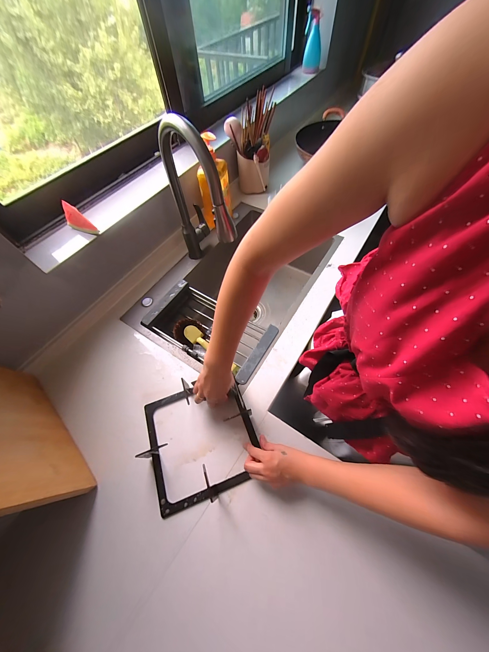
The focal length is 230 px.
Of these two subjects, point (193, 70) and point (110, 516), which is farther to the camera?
point (193, 70)

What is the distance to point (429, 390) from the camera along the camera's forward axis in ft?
0.721

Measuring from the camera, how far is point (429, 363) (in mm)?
209

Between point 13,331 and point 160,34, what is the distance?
95.7 centimetres

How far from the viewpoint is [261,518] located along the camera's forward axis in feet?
1.480

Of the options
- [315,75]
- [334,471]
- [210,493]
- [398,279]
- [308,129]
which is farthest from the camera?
[315,75]

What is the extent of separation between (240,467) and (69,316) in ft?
2.683

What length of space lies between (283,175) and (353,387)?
3.738ft

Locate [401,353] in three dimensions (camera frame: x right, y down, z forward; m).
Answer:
(0.152, 0.027, 0.223)

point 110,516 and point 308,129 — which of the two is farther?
point 308,129

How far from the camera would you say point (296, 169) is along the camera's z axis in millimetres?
1158

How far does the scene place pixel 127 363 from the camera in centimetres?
64.1

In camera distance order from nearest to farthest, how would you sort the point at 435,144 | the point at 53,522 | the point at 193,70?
the point at 435,144, the point at 53,522, the point at 193,70

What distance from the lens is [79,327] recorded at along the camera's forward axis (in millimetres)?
682

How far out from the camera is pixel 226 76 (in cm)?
151.6

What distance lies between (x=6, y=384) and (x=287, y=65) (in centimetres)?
174.1

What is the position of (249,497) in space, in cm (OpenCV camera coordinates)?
(1.0, 34.7, 46.6)

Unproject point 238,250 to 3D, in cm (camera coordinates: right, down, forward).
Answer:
(-0.8, -10.7, 32.8)

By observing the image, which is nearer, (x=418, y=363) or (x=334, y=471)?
(x=418, y=363)

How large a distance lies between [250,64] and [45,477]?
2.213 metres

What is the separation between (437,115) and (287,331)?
52.4 cm

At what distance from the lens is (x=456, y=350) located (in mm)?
192

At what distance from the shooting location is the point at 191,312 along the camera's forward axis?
2.721ft
